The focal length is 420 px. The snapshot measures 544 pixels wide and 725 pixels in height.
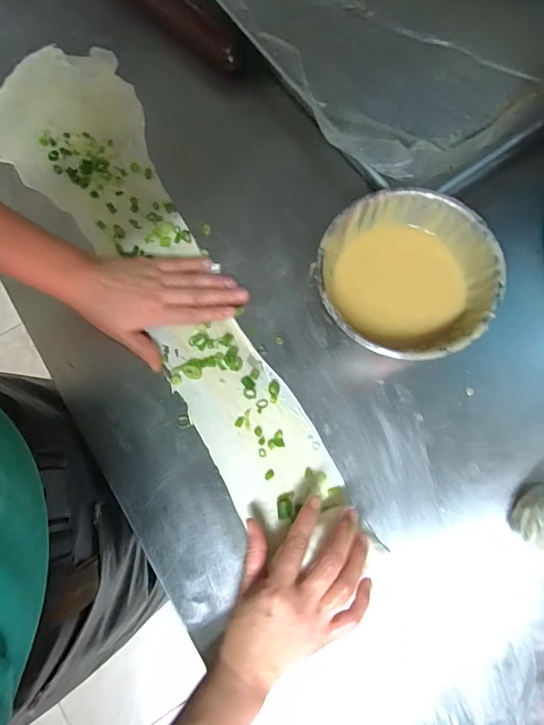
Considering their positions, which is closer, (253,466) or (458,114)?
(253,466)

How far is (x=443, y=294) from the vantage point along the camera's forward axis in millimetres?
424

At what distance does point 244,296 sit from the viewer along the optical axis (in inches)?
17.75

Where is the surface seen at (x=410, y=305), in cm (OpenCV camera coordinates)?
(14.0, -5.8, 42.7)

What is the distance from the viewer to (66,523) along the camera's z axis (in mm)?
329

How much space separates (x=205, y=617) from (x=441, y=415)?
0.301m

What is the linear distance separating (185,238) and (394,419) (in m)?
0.304

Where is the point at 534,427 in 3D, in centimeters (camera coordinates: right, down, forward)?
(26.0, 6.5, 41.9)

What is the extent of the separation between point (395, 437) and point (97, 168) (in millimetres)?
464

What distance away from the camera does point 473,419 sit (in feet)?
1.400

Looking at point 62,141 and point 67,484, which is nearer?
point 67,484

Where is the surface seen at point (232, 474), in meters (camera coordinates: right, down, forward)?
(-0.039, 0.112, 0.421)

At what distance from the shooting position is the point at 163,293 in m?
0.439

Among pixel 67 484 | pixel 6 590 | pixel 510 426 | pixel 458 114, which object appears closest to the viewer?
pixel 6 590

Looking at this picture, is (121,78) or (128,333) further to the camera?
(121,78)

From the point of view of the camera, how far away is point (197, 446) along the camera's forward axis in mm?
430

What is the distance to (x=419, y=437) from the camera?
42.6cm

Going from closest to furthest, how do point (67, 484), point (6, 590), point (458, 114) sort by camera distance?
point (6, 590) → point (67, 484) → point (458, 114)

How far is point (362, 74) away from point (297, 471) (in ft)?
1.596

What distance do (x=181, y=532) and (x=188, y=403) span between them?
126 mm

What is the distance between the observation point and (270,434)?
427 millimetres

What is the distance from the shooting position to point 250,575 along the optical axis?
14.75 inches

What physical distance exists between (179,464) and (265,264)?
0.760ft
